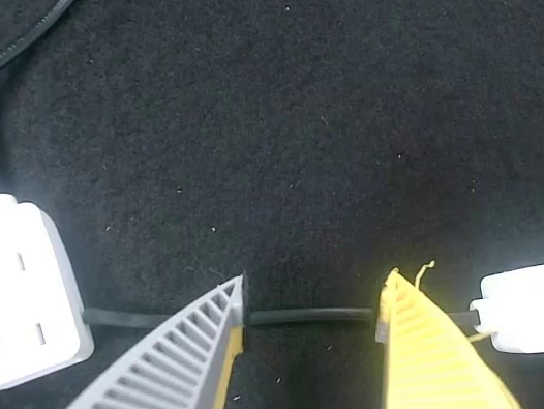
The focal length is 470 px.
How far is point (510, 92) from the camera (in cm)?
21.5
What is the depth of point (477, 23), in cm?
22.5
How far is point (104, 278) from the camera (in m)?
0.164
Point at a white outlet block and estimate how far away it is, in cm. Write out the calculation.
Location: (16, 301)
Edge pixels: (34, 204), (34, 379)
Size in pixels = 379 - 204 = 175 px
Actual size ~ 5.4 cm
Depth = focal length * actual size / size in pixels = 470 * 5.4 / 175 = 14.5 cm
